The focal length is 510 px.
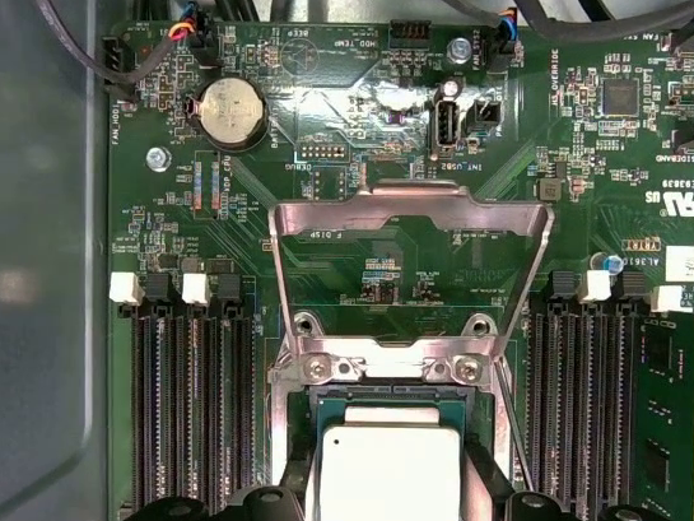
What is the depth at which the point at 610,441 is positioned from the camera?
6.10 inches

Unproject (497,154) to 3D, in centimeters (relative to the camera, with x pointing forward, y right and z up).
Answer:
(16.3, 4.9, 3.4)

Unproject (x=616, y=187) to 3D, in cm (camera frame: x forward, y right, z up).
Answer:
(16.2, 8.8, 2.4)

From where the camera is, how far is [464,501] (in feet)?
0.493

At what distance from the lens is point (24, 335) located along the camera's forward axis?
0.421ft

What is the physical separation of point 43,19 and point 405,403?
0.147 m

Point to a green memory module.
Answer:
(670, 403)

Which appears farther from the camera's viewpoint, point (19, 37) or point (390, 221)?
point (390, 221)

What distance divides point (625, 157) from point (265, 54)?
121 millimetres

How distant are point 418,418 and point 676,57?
0.143 metres

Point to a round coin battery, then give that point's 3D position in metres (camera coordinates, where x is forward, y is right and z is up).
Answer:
[234, 110], at (0.159, -0.035, 0.046)

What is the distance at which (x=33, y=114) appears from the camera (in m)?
0.133

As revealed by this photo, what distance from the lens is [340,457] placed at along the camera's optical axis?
0.151 meters

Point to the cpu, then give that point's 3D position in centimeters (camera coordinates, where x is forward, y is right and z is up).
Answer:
(389,491), at (15.0, 1.3, -7.0)

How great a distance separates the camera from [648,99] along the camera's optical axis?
16.2 centimetres

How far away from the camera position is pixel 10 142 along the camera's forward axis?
0.125 m

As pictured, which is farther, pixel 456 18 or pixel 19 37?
pixel 456 18

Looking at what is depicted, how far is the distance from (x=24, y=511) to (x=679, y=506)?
0.567 feet

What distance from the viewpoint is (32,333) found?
13.1 centimetres

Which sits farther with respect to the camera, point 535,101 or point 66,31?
point 535,101
